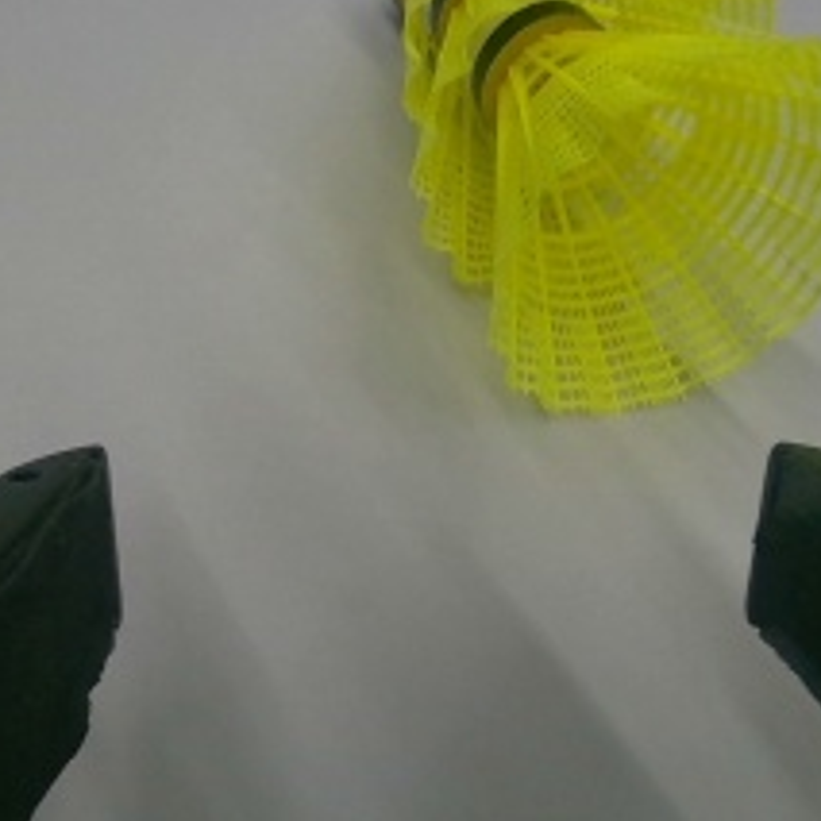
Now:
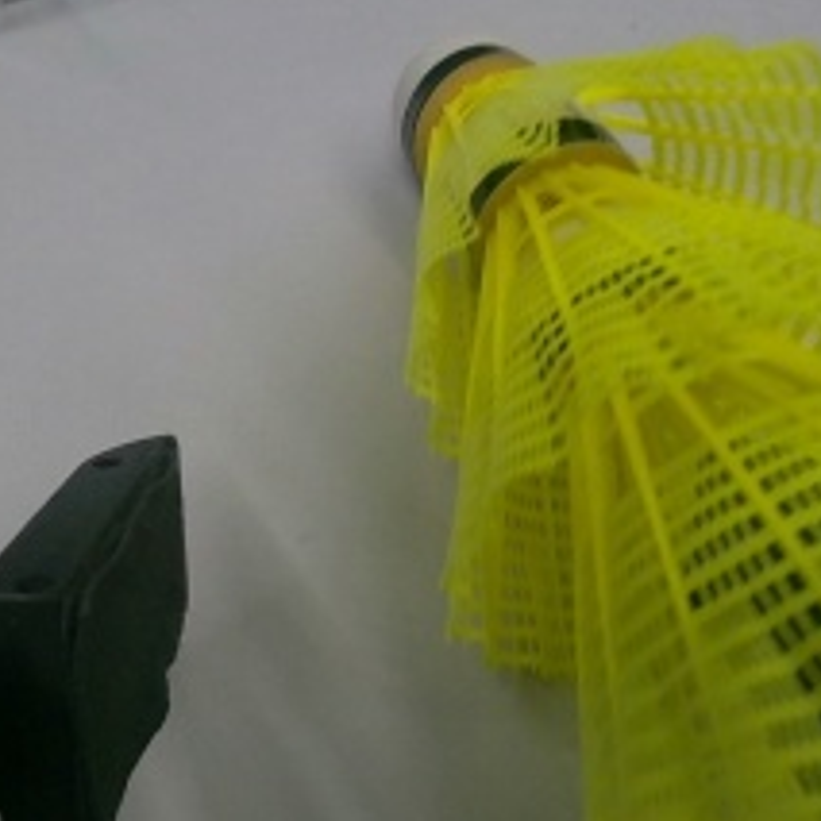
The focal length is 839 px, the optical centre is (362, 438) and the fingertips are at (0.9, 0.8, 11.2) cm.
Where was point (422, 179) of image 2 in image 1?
[400, 4]
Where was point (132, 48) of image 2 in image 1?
out of view
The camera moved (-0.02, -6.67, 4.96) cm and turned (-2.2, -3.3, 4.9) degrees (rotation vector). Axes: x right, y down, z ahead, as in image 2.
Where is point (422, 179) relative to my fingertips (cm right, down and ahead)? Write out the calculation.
Match in image 1: (400, 4)
Lens distortion: small
Without the rotation = (400, 4) rotated by (2.2, 3.3, -4.9) degrees = (410, -43)
Shift in y = -43 - 179 = -222 px
Pixels from centre = -43 - 438 = -481 px
Depth = (focal length * move down - pixels from centre * move ahead) / shift = (839 * (-6.67) - (-481) * 4.96) / (-222) = (-5596.13 - (-2385.76)) / (-222) = -3210.37 / (-222) = 14.5 cm
Right of the camera = (x - centre x) * depth / focal length = (422 - 362) * 14.5 / 839 = 1.0 cm
Down from the camera = (y - centre y) * depth / focal length = (179 - 438) * 14.5 / 839 = -4.5 cm
Offset = (right, down, depth) - fingertips = (1.0, -4.5, 14.5) - (0.9, 0.8, 11.2) = (0.1, -5.3, 3.3) cm
Would closing now pinch that exact spot? no
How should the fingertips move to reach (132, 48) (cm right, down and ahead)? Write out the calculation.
Match in image 1: out of view, so can't triangulate
Depth: about 17.3 cm
Right of the camera = (x - centre x) * depth / focal length = (132 - 362) * 17.3 / 839 = -4.7 cm
Down from the camera = (y - centre y) * depth / focal length = (48 - 438) * 17.3 / 839 = -8.0 cm
Offset = (right, down, depth) - fingertips = (-4.7, -8.0, 17.3) - (0.9, 0.8, 11.2) = (-5.6, -8.8, 6.1) cm
Would closing now pinch that exact spot? no
